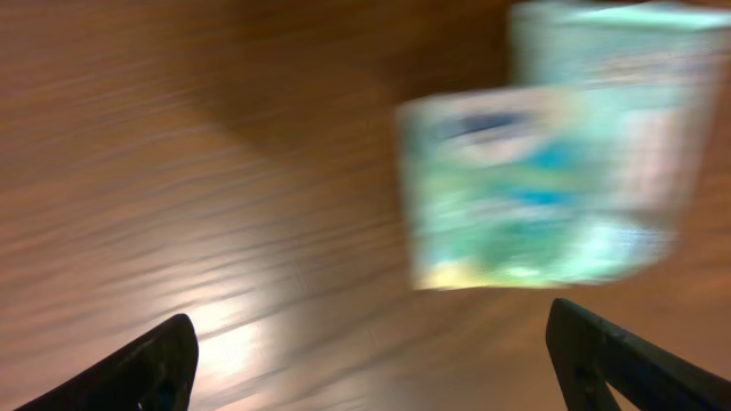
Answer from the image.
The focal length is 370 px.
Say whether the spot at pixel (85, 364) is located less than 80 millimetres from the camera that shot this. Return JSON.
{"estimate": false}

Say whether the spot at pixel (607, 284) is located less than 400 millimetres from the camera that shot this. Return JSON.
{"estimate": true}

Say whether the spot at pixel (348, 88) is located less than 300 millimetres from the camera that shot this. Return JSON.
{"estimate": true}

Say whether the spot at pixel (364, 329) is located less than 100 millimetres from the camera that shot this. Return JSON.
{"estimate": false}

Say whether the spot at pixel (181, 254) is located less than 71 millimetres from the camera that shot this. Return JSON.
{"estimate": false}

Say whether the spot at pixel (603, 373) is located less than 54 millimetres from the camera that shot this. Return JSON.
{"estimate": false}

